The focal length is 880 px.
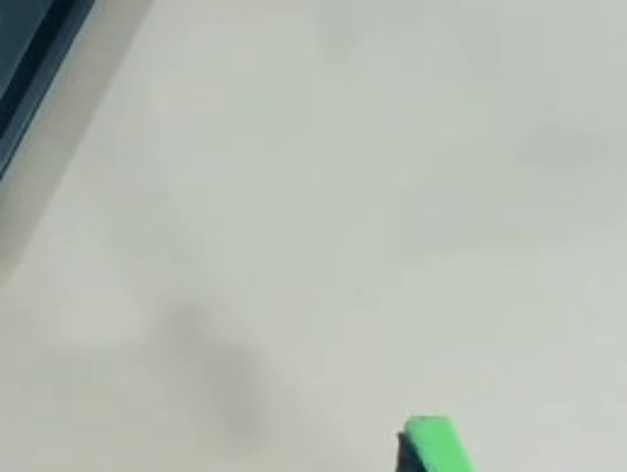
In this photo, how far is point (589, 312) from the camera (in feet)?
0.864

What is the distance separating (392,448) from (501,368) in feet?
0.132

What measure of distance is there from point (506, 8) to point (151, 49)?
11.1 centimetres

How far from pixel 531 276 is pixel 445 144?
0.047 metres

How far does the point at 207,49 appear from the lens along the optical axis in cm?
25.6

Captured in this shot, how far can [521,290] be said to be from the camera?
0.261 metres

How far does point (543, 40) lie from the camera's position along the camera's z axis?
26.8cm

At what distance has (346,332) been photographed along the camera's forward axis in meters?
0.254

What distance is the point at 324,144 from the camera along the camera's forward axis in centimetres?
25.8

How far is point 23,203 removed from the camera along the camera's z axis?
0.807 ft

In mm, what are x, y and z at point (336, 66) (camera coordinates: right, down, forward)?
(8, -50, 260)

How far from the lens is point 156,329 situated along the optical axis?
9.75 inches

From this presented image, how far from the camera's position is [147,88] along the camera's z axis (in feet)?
0.829

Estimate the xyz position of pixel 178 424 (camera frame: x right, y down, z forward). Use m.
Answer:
(-0.038, 0.054, 0.246)

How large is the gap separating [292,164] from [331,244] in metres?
0.026

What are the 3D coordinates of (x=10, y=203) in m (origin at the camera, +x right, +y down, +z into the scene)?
(-0.088, -0.009, 0.245)

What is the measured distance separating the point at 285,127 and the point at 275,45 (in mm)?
25
